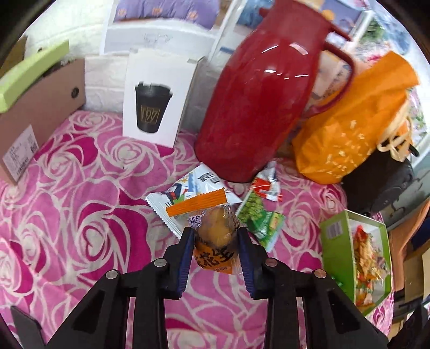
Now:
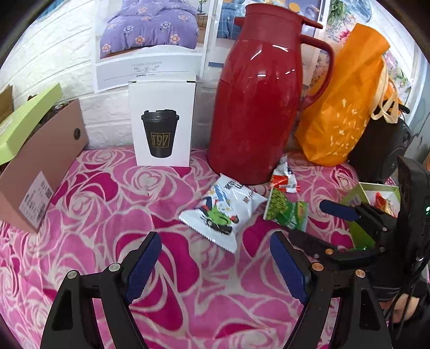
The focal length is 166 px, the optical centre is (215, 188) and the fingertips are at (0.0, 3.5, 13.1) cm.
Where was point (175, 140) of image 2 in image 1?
[163, 117]
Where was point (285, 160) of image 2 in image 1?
[274, 165]
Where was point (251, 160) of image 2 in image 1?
[239, 155]
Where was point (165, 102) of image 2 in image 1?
[162, 77]
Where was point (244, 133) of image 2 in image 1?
[238, 127]
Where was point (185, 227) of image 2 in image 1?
[149, 209]
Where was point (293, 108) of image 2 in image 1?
[295, 113]
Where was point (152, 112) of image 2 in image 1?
[146, 85]
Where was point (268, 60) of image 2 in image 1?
[283, 58]
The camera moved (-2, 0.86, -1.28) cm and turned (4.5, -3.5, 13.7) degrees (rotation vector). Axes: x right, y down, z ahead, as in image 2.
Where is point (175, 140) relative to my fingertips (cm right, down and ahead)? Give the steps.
In image 1: (163, 117)
Lens distortion: too large to triangulate
Depth ≈ 24.2 cm
Right of the camera ≈ -6.3 cm
Down from the camera ≈ -7.5 cm
From the fingertips = (right, down, depth) - fingertips = (-6.3, -7.5, 24.2) - (0.0, 3.5, 13.1) = (-6.3, -11.0, 11.1) cm
Between the fingers? no
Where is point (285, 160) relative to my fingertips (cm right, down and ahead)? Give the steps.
In image 1: (274, 165)
Lens distortion: small
With the camera's turn undone = (274, 165) rotated by (-4.5, 3.5, -13.7) degrees = (279, 163)
Disparity in x = 279 - 285 = -6 px, too small to triangulate
Depth ≈ 25.3 cm
Right of the camera ≈ 11.5 cm
Down from the camera ≈ -4.6 cm
From the fingertips = (right, down, depth) - fingertips = (11.5, -4.6, 25.3) - (0.0, 3.5, 13.1) = (11.5, -8.1, 12.2) cm
Between the fingers? no
